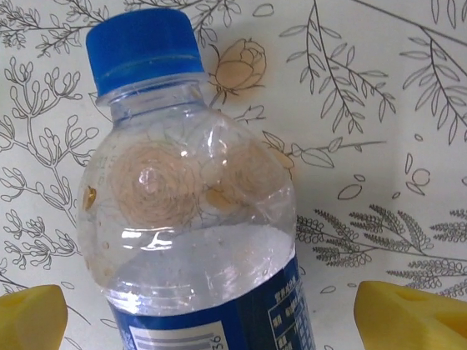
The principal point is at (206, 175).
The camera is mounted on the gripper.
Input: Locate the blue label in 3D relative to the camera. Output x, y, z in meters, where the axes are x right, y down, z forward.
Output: (0.013, 0.041, 0.084)
